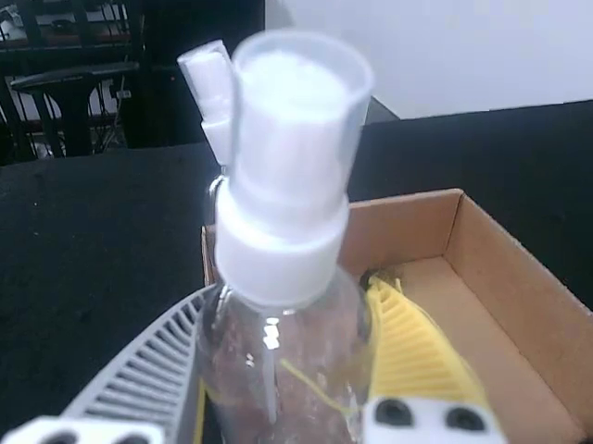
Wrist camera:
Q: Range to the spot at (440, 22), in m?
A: About 0.974 metres from the camera.
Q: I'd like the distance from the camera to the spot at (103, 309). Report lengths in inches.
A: 10.9 inches.
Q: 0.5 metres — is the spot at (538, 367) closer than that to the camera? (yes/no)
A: yes
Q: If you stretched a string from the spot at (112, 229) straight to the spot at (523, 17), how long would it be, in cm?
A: About 81.0 centimetres, straight-line.
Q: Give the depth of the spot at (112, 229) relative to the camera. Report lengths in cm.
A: Close to 35.5 centimetres.
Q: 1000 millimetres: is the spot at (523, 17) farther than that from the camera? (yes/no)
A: no
